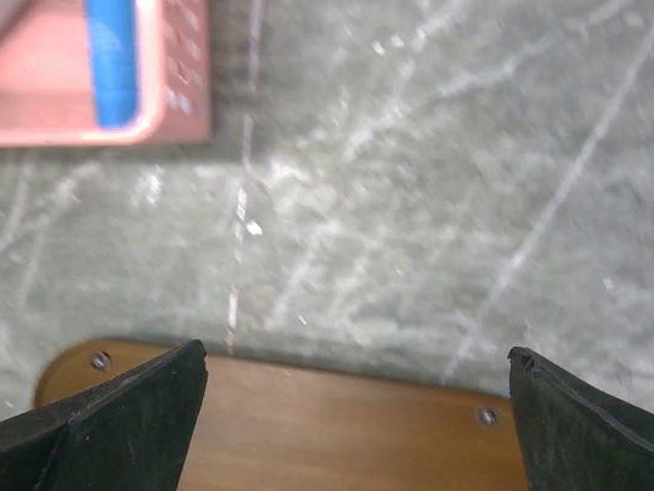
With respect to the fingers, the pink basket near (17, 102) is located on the left.
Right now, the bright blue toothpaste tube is 23.1 cm from the gripper tips.
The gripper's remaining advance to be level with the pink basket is 20.6 cm.
